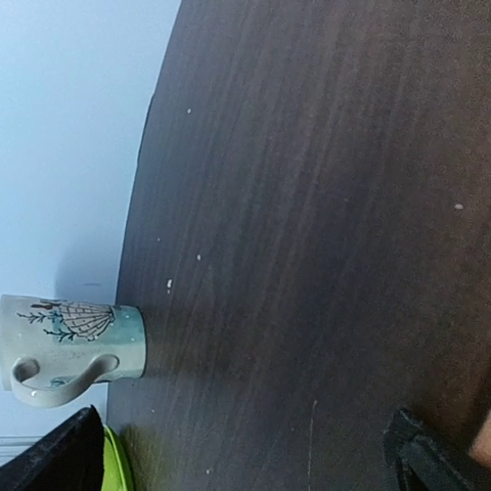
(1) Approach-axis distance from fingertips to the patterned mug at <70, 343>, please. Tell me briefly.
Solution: Roughly 14.8 centimetres.
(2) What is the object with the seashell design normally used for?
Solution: Drinking hot drinks
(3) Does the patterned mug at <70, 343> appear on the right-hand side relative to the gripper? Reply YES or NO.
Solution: NO
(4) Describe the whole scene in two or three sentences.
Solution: A dark brown wood-grain surface with a few pale specks fills most of the view, with a pale bluish background beyond its edge. A light-coloured mug with a seashell design is at the left, and part of a bright green object shows below it. Dark gripper parts appear at the bottom corners.
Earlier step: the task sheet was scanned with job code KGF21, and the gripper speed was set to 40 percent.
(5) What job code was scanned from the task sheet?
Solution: KGF21
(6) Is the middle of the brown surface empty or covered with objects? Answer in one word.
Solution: Empty
